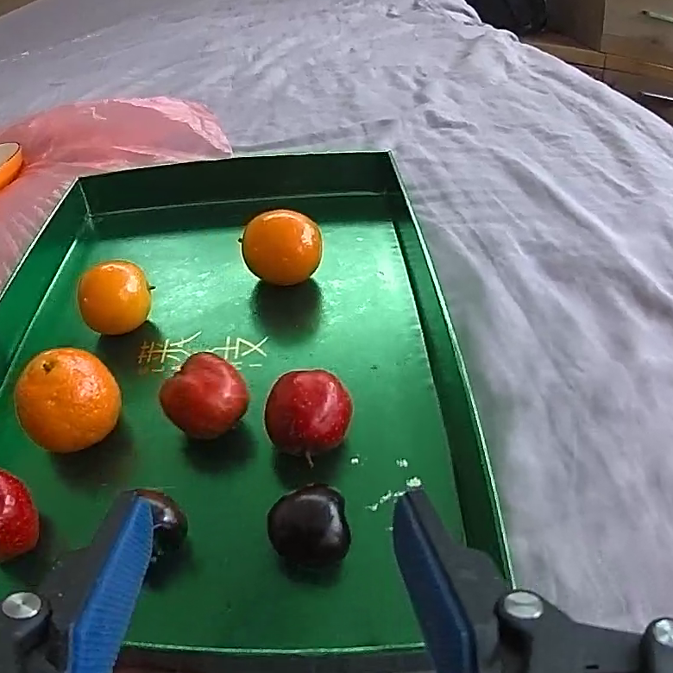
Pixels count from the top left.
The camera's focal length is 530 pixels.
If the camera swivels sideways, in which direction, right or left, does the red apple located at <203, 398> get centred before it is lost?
Left.

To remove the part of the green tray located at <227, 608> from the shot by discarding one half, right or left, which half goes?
Left.

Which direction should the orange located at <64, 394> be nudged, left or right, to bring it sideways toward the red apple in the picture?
Right.

